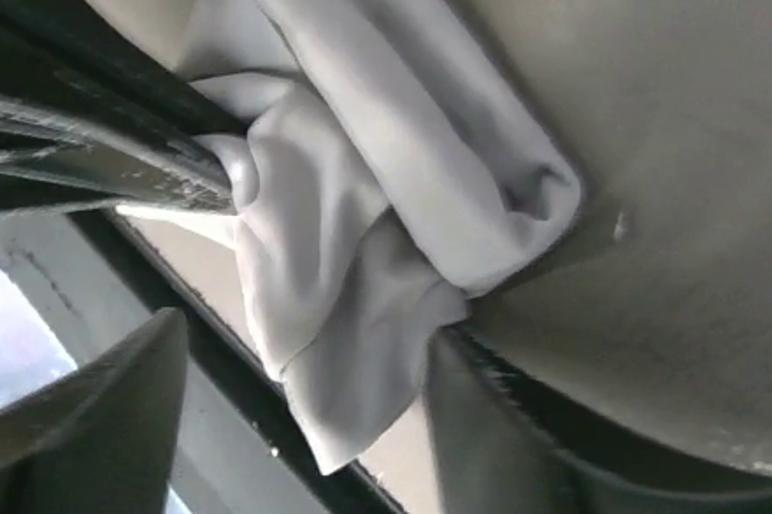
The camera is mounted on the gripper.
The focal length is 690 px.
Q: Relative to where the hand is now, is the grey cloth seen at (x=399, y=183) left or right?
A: right
